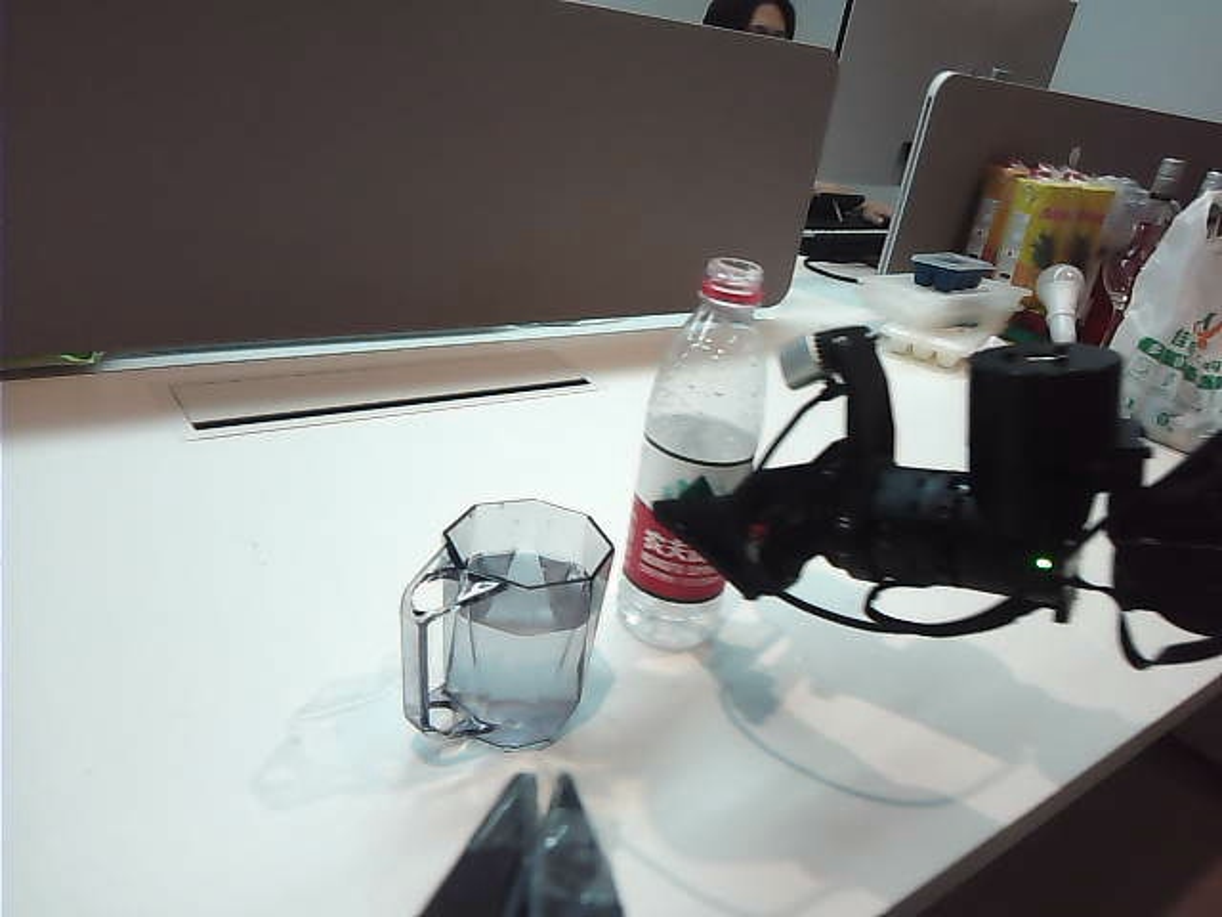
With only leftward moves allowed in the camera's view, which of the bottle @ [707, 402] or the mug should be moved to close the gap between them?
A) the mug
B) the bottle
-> B
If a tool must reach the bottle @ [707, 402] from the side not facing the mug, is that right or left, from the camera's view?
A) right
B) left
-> A
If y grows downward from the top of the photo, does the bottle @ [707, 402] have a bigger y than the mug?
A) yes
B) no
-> B
